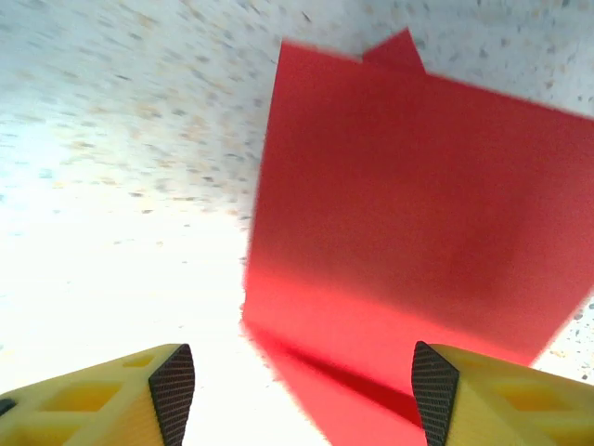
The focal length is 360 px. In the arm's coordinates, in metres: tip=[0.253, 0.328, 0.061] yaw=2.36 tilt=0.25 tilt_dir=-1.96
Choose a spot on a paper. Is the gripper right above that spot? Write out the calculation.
Paper: pixel (418, 186)
Going straight down, the gripper lands at: (315, 284)
Offset right in the image ~ 0.036 m
Offset up in the image ~ 0.039 m
Image right, in the arm's axes = (cos(yaw), sin(yaw)) = (cos(2.36), sin(2.36)) = (-0.710, 0.704)
Image up, in the arm's axes = (-sin(yaw), cos(yaw)) = (-0.704, -0.710)
Move = offset right * image right + offset up * image up = 0.036 * (-0.710, 0.704) + 0.039 * (-0.704, -0.710) = (-0.053, -0.002) m
New position = tip + move = (0.253, 0.328) + (-0.053, -0.002) = (0.200, 0.326) m
Distance to move = sqrt((-0.053)**2 + (-0.002)**2) = 0.053 m
Lined up (within 0.02 m)? 0.053 >= 0.02, so no
